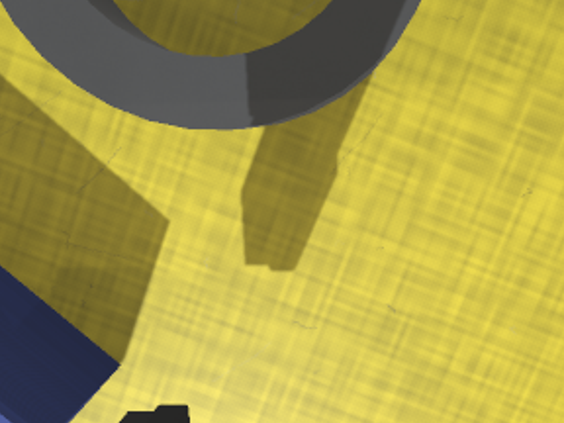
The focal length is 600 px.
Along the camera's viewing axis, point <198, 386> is eighteen centimetres out.
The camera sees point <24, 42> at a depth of seventeen centimetres.
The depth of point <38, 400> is fifteen centimetres.
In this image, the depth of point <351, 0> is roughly fourteen centimetres.
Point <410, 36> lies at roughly sixteen centimetres from the camera.
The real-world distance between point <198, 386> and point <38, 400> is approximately five centimetres.
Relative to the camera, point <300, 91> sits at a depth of fourteen centimetres.
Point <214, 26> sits seventeen centimetres from the camera.
